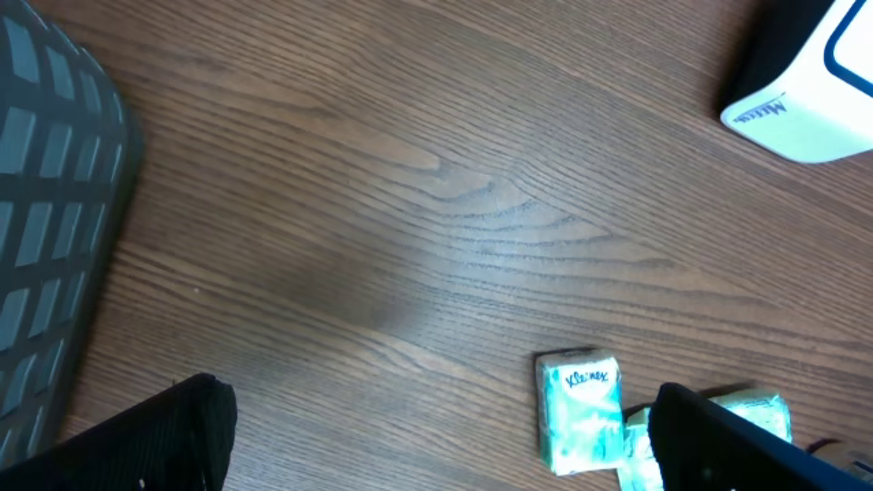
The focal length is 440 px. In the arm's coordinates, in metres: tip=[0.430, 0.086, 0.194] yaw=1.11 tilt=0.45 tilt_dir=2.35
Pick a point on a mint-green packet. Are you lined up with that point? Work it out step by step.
Mint-green packet: pixel (577, 374)
Where the gripper would land: (390, 288)
Gap right in the image ≈ 0.119 m
Gap up in the image ≈ -0.054 m
Image right, in the arm's axes = (cos(yaw), sin(yaw)) = (cos(1.11), sin(1.11)) = (0.445, 0.896)
Image up, in the arm's axes = (-sin(yaw), cos(yaw)) = (-0.896, 0.445)
Move = gap right × image right + gap up × image up = 0.119 × (0.445, 0.896) + (-0.054) × (-0.896, 0.445) = (0.101, 0.083) m
Target = tip + move = (0.430, 0.086) + (0.101, 0.083) = (0.531, 0.169) m
Distance to move = √(0.101² + 0.083²) = 0.131 m
Lined up (within 0.02 m)? 0.131 ≥ 0.02, so no
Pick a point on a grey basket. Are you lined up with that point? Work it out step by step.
Grey basket: pixel (71, 142)
Where the gripper would land: (390, 288)
Gap right in the image ≈ -0.138 m
Gap up in the image ≈ 0.073 m
Image right, in the arm's axes = (cos(yaw), sin(yaw)) = (cos(1.11), sin(1.11)) = (0.445, 0.896)
Image up, in the arm's axes = (-sin(yaw), cos(yaw)) = (-0.896, 0.445)
Move = gap right × image right + gap up × image up = -0.138 × (0.445, 0.896) + 0.073 × (-0.896, 0.445) = (-0.127, -0.091) m
Target = tip + move = (0.430, 0.086) + (-0.127, -0.091) = (0.303, -0.005) m
Distance to move = √((-0.127)² + (-0.091)²) = 0.156 m
Lined up (within 0.02 m)? 0.156 ≥ 0.02, so no
